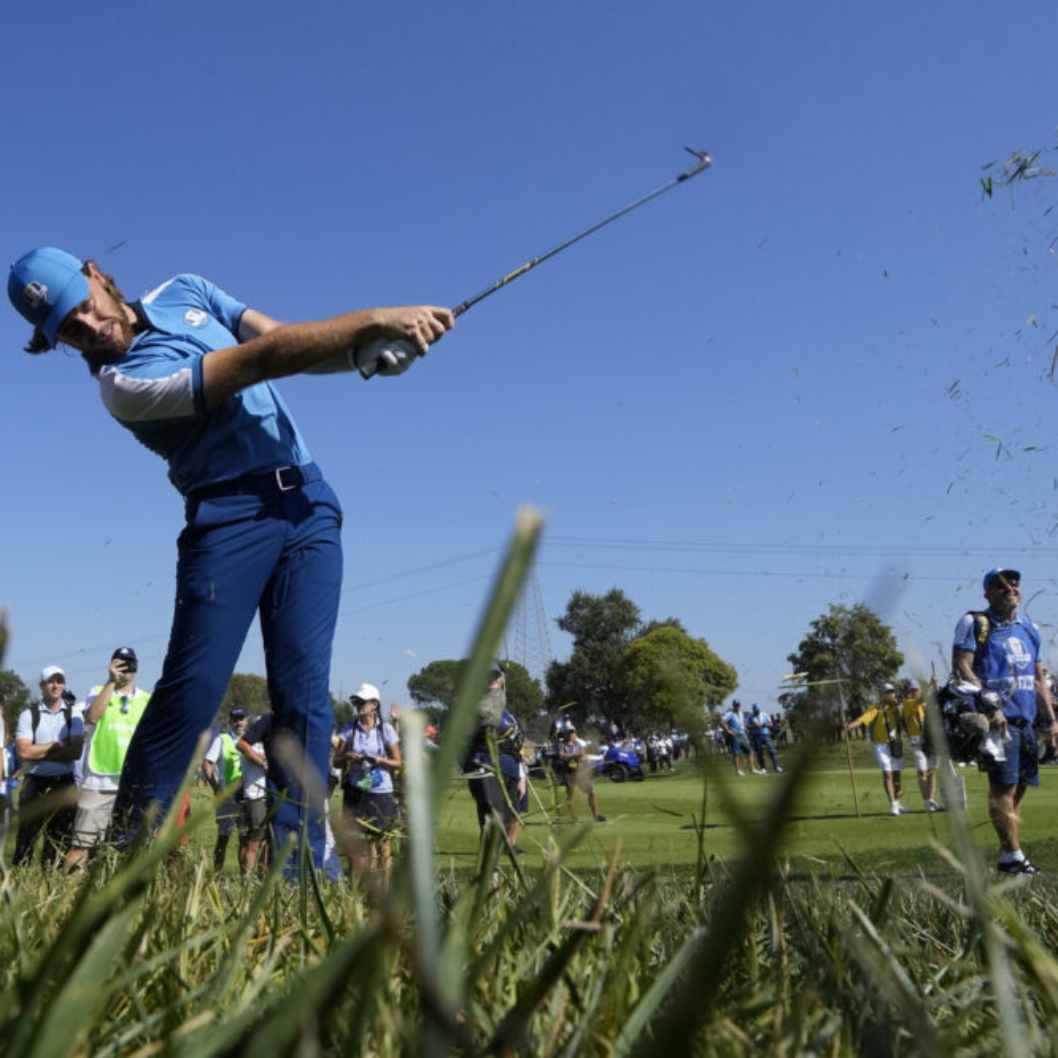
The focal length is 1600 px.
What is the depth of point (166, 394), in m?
3.60
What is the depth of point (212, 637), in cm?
357.5
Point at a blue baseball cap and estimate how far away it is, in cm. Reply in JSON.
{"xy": [46, 288], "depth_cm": 366.7}
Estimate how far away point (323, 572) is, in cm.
382.8
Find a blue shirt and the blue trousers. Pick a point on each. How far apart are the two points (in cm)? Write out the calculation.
Blue shirt: at (180, 393), depth ≈ 359.1 cm
Blue trousers: at (208, 648), depth ≈ 356.8 cm
Difference across the image ≈ 57.5 cm
Depth difference = 359.1 − 356.8 = 2.3 cm
Distance = √(difference across the image² + depth difference²) = √(57.5² + 2.3²) = 57.5 cm
